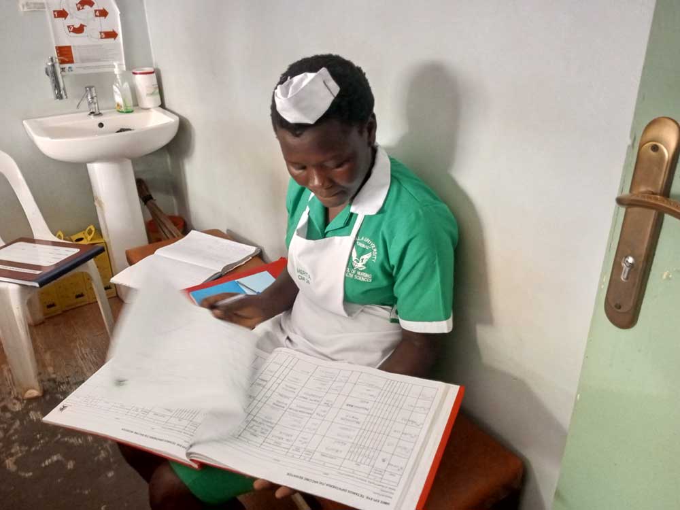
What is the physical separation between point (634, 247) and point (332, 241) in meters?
0.55

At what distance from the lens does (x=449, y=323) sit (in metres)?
0.93

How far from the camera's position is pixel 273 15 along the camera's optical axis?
4.36 ft

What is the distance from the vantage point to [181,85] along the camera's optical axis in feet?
6.79

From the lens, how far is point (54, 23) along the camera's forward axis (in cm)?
208

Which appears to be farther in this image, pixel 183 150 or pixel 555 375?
pixel 183 150

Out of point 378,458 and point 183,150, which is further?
point 183,150

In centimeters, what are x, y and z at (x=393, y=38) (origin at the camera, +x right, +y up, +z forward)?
(10, 42, 99)

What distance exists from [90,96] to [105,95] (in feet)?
0.36

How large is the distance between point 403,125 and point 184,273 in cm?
91

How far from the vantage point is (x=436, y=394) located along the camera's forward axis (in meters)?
0.84

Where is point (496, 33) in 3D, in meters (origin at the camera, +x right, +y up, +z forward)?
(0.25, 0.35, 0.81)

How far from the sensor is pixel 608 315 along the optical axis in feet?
2.12

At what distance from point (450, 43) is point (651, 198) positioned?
49cm

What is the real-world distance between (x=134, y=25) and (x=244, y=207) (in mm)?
1070

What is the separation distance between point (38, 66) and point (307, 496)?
6.50 feet

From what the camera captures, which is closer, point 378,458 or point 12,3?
point 378,458

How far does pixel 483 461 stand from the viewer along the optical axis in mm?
991

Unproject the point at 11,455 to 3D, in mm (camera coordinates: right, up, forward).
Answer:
(-990, -603, 1545)

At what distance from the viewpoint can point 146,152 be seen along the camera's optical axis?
6.81ft

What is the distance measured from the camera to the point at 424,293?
921 millimetres

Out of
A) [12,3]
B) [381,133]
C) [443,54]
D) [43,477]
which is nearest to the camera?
[443,54]

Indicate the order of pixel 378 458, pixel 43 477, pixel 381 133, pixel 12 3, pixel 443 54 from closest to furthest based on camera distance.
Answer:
1. pixel 378 458
2. pixel 443 54
3. pixel 381 133
4. pixel 43 477
5. pixel 12 3
